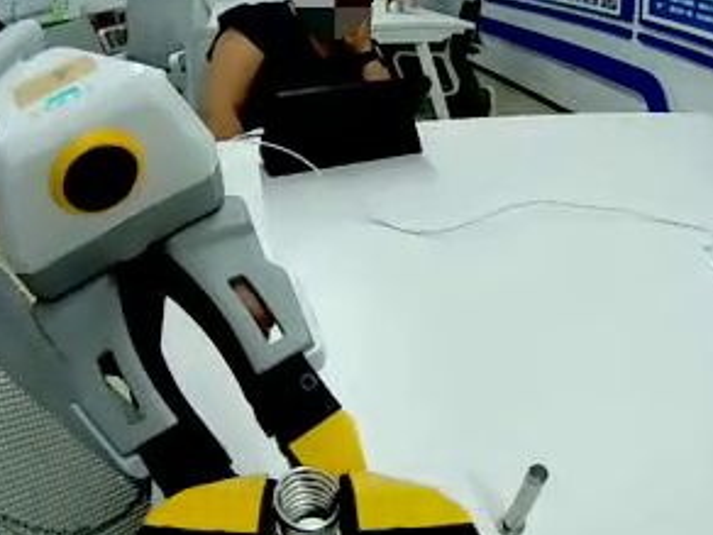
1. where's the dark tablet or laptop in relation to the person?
it's on the white table, right in front of the person.
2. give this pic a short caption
robot grippers holding a metal spring over a white table
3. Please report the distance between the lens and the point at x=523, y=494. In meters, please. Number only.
0.241
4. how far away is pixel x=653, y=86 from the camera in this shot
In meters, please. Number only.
2.468
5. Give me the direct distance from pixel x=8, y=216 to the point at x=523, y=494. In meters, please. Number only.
0.258
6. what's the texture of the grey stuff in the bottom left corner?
it has a fine mesh or woven-looking texture.
